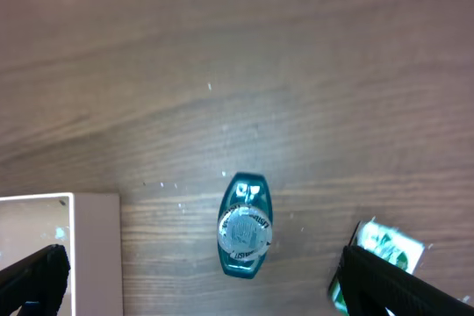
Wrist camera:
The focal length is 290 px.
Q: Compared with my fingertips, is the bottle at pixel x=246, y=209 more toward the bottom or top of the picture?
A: top
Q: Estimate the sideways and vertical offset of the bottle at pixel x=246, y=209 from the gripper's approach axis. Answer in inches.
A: right: 1.0 inches; down: 0.9 inches
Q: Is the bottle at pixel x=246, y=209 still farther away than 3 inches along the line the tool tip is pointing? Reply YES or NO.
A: NO
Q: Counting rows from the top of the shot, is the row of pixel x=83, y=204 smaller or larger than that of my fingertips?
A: smaller
